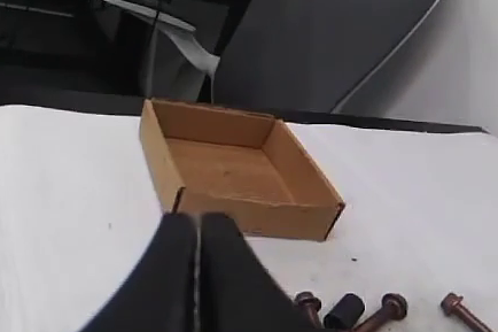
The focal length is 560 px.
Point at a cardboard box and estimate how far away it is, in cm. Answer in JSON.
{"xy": [238, 163], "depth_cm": 56.7}
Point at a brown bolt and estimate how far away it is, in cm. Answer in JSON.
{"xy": [393, 309], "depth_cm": 41.7}
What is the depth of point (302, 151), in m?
0.555
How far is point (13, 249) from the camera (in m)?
0.369
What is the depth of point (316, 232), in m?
0.473
